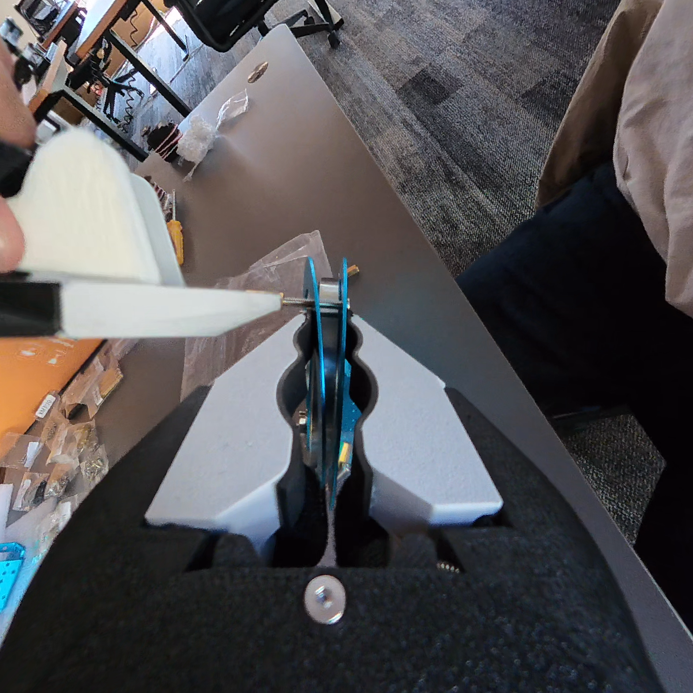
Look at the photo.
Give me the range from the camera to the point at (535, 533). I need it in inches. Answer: 2.5 in
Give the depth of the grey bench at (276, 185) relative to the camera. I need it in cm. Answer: 36.5 cm
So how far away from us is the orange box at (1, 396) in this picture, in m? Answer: 0.399 m
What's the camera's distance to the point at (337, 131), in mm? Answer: 345 mm
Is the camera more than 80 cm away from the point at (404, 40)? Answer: Yes
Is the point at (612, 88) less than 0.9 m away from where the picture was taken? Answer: Yes
